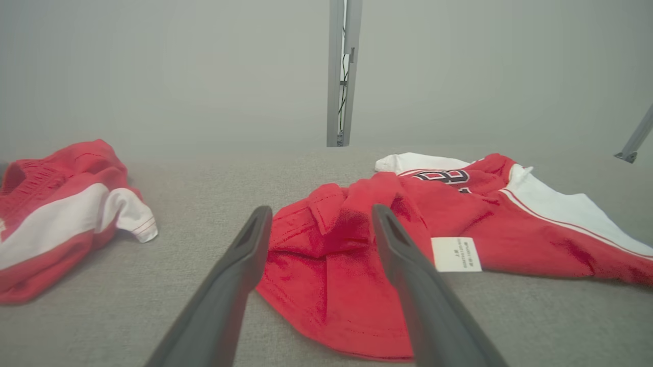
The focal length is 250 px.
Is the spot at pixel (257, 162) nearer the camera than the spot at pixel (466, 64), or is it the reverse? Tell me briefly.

The spot at pixel (257, 162), I think.

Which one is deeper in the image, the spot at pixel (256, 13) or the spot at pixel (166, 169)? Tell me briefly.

The more distant is the spot at pixel (256, 13).

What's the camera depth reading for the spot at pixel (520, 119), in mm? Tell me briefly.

Somewhere near 726 millimeters.

